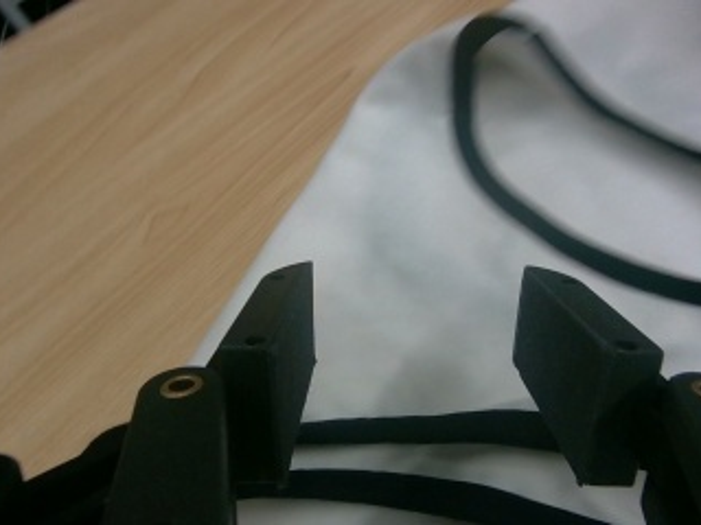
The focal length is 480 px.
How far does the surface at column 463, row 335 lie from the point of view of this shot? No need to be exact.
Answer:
0.14 m
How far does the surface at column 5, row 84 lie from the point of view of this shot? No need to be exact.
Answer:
0.25 m
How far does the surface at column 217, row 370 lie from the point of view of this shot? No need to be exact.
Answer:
0.07 m
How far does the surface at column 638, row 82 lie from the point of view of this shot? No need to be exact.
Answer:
0.17 m
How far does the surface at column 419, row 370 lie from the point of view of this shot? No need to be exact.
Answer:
0.13 m
